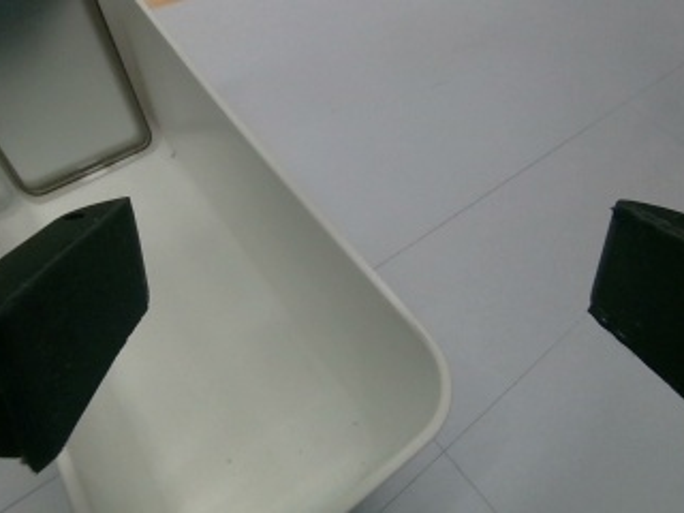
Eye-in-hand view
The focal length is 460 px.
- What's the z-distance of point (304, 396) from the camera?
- Approximately 213 millimetres
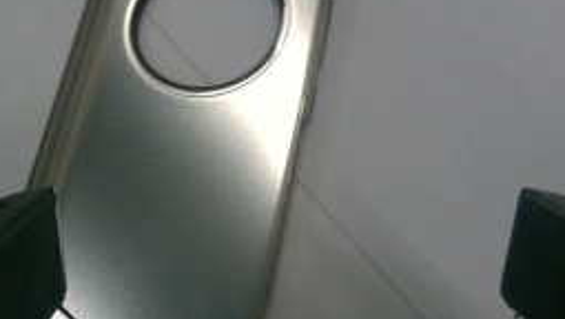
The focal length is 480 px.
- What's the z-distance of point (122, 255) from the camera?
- Approximately 141 millimetres
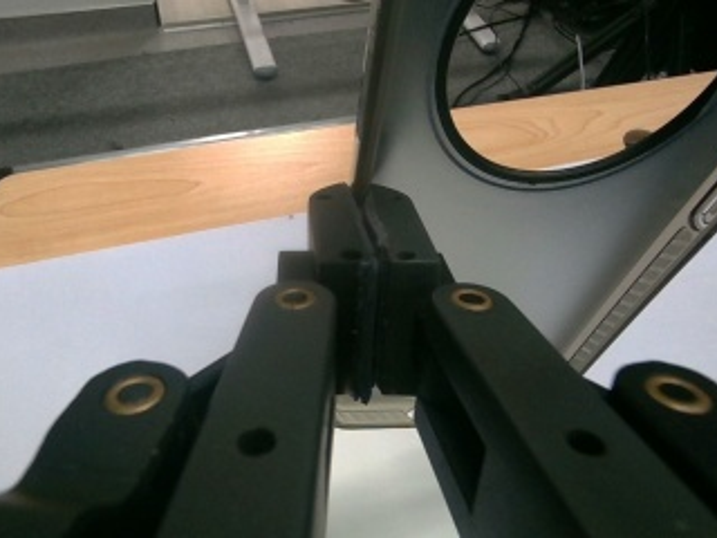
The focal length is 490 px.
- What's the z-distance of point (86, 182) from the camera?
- Approximately 341 millimetres
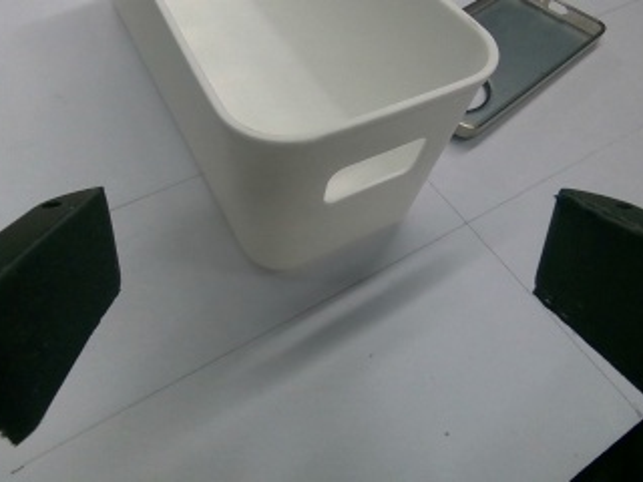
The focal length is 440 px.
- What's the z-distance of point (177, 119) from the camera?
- Approximately 223 millimetres
